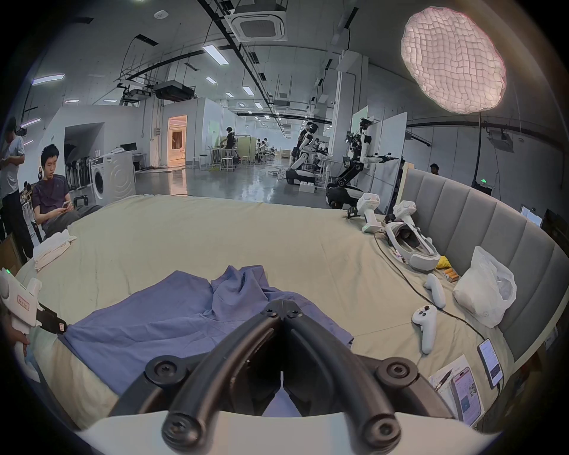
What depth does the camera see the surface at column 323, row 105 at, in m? 5.567 meters from the camera.
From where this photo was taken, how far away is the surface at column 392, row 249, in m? Looks like 0.606 meters.
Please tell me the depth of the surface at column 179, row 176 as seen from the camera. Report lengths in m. Maybe 4.175 meters.
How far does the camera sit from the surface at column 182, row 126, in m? The depth is 5.271 meters.
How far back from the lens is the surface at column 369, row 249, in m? About 0.595 meters from the camera.
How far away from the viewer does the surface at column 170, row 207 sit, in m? Roughly 0.769 meters.
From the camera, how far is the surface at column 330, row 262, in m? Close to 0.500 meters.
